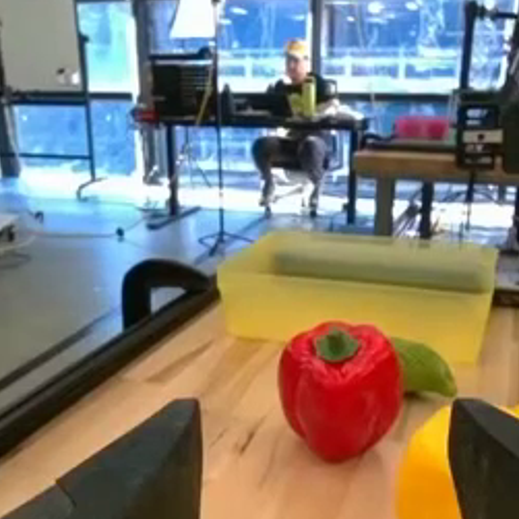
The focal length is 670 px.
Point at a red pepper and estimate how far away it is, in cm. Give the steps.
Pixel: (338, 375)
Edge pixels: (315, 330), (370, 448)
Apparent size = √((370 - 315)² + (448 - 330)²) = 130 px
Physical size ≈ 8.4 cm
Depth = focal length · physical size / apparent size = 670 · 8.4 / 130 = 43.3 cm
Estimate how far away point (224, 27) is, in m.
4.30
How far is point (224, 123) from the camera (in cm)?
394.7
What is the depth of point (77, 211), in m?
5.11
